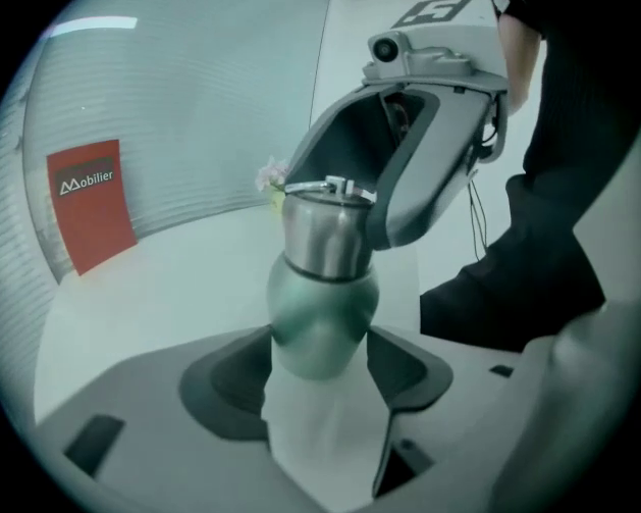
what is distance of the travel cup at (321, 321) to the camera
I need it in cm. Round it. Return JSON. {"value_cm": 7}
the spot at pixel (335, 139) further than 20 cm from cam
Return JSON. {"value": false}
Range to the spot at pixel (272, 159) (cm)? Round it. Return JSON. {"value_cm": 43}
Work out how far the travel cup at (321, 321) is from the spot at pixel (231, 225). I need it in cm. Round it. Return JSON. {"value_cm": 43}
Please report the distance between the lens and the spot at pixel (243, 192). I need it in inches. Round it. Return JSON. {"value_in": 21}
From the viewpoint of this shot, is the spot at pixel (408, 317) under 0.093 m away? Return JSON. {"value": false}
